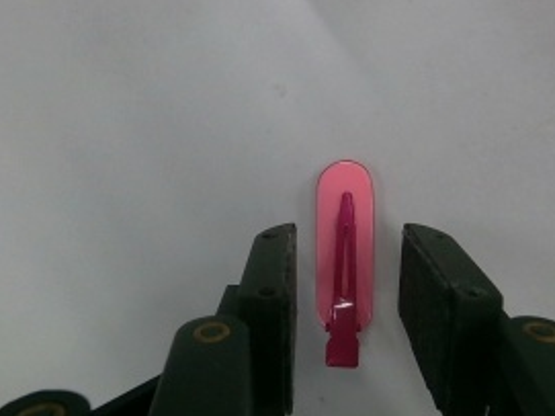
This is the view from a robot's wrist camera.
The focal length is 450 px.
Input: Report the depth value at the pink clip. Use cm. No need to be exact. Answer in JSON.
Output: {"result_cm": 12}
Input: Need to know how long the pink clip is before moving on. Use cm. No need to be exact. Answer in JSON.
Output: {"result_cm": 5}
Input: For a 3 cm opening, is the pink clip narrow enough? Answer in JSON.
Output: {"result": true}
